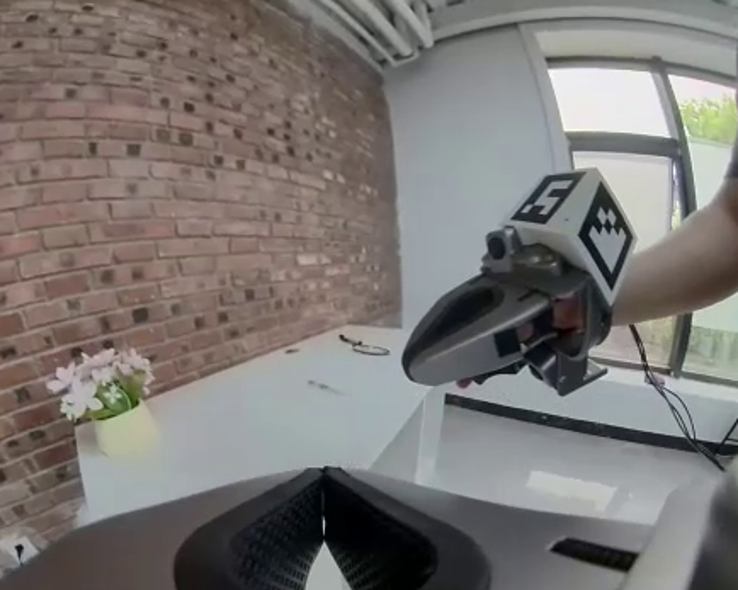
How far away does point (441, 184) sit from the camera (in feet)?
5.921

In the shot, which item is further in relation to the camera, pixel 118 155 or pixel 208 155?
pixel 208 155

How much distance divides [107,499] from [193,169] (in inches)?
35.00

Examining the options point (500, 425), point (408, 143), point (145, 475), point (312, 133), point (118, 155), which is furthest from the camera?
point (408, 143)

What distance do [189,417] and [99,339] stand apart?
336 mm

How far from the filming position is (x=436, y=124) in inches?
69.26

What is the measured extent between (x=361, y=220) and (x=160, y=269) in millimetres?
1121

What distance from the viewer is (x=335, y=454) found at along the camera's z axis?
0.382 metres

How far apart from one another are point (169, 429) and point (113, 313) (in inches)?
14.15

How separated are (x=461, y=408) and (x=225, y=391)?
5.825 feet

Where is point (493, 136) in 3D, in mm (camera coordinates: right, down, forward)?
(853, -1072, 1606)

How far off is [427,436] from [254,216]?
4.086ft

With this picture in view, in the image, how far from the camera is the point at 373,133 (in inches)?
65.25

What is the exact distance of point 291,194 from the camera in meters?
1.053

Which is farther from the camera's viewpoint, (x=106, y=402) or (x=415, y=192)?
(x=415, y=192)

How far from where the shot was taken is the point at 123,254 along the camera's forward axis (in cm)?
51.1

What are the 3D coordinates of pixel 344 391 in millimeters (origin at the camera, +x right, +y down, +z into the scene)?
(-58, 244, 615)

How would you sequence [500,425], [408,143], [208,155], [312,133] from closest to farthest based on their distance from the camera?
[208,155], [312,133], [500,425], [408,143]

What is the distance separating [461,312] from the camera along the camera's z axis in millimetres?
211

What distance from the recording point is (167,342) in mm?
609

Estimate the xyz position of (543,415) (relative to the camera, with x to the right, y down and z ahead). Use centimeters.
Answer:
(127.1, 79.7, 157.3)

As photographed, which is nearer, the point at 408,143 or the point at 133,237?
the point at 133,237

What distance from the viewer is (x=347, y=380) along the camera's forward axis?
69.2 cm
